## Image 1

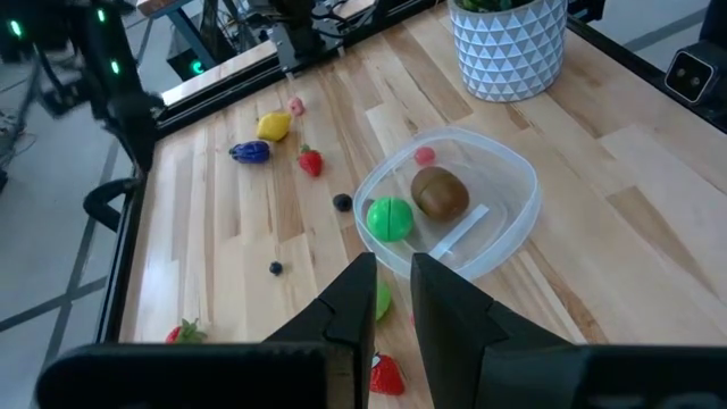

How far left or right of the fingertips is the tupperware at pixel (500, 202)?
right by 13.4 cm

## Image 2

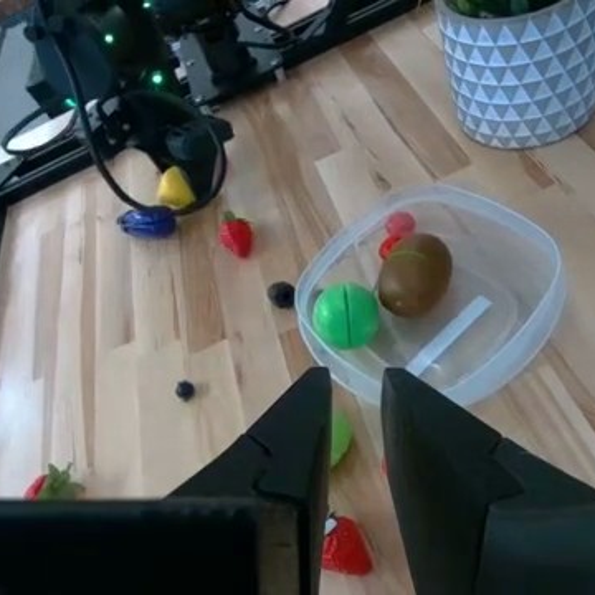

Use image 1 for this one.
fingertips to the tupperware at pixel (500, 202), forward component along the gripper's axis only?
28.1 cm

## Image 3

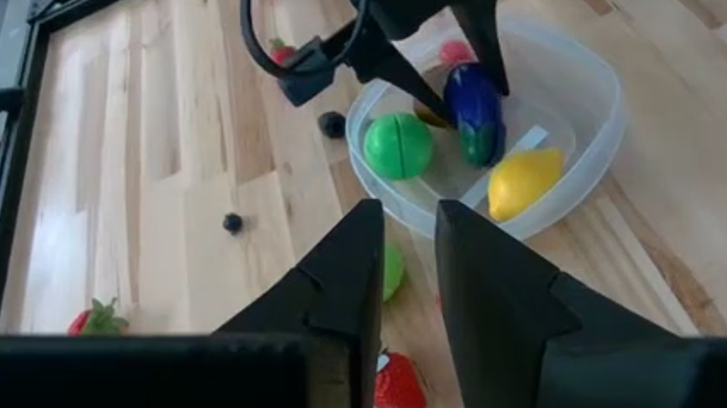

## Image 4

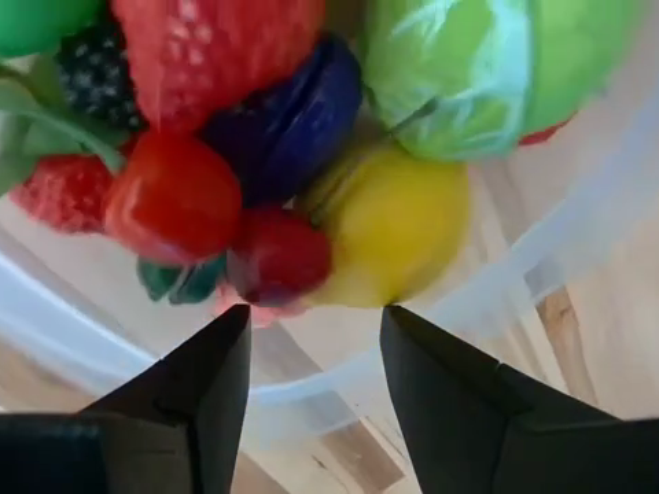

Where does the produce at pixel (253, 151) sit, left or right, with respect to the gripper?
left

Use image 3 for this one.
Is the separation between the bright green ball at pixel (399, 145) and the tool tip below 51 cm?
yes

